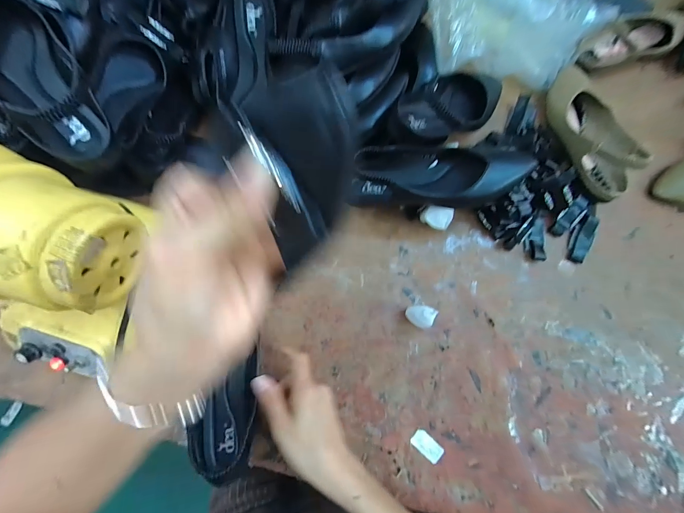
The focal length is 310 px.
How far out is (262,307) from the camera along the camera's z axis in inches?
6.90

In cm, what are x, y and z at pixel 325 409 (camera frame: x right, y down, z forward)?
(-1.8, 16.4, 33.3)

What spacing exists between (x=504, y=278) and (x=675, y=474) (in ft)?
1.01

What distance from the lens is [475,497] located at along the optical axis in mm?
374

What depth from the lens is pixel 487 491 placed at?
375mm

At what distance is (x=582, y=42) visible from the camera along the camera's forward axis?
0.53 m

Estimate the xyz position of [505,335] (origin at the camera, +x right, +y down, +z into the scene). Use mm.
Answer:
(223, 107, 420)

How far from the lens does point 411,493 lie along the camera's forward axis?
37.1 centimetres

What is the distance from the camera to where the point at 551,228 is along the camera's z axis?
45.7 centimetres

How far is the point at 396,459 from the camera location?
381 millimetres

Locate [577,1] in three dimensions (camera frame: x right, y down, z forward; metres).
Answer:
(0.393, -0.426, 0.510)

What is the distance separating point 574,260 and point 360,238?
31.4 centimetres

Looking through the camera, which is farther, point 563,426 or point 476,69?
point 476,69

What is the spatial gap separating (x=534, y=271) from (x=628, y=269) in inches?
5.72

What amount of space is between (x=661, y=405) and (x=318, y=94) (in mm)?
601

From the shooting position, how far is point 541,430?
394mm

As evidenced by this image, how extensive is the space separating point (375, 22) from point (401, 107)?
0.358 feet

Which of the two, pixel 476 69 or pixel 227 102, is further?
pixel 476 69

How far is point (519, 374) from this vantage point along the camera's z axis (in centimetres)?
40.8

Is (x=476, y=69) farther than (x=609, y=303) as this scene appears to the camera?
Yes

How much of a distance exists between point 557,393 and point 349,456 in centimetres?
29.1
